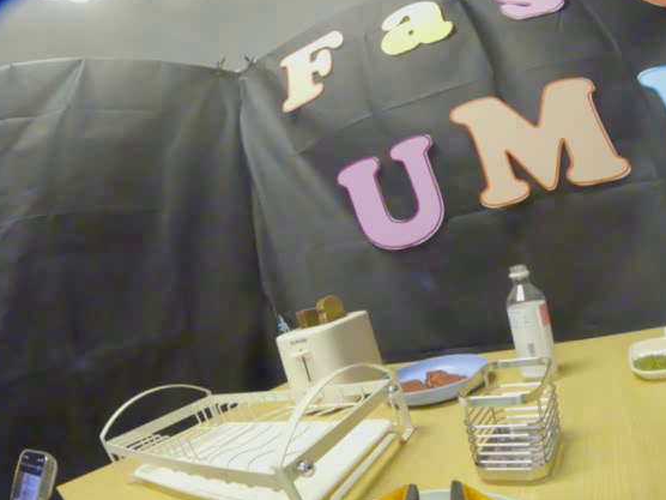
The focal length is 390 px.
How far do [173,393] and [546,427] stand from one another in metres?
0.98

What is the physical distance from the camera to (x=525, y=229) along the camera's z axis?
0.80 m

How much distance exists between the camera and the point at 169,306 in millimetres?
1048

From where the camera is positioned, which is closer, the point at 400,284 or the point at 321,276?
the point at 400,284

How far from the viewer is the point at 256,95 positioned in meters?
1.35

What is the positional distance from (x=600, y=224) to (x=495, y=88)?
18.07 inches

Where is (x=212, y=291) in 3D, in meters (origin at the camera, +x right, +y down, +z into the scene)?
(-0.367, 0.125, 1.149)

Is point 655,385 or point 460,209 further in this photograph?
point 460,209

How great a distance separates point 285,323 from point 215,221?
0.44 m

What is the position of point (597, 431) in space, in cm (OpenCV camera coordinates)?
(24.9, 19.3, 27.5)

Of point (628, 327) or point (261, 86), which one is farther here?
point (261, 86)

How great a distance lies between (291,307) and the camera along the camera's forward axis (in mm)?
1245

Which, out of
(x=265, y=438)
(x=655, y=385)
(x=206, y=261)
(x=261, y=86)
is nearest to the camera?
(x=655, y=385)

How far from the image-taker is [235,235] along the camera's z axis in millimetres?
1258

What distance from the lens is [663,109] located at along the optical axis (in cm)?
57.9

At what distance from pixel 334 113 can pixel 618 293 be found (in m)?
0.97

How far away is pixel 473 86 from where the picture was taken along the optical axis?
0.87 metres

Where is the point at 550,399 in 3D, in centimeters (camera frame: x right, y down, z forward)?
(19.0, 14.9, 28.4)

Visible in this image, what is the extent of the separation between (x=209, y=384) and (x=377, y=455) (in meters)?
0.81

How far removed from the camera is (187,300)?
109.0 cm

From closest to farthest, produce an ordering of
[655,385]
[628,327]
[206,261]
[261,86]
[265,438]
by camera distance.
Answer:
[655,385]
[265,438]
[628,327]
[206,261]
[261,86]

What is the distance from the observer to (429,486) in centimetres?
29.0

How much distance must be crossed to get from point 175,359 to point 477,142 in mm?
1004
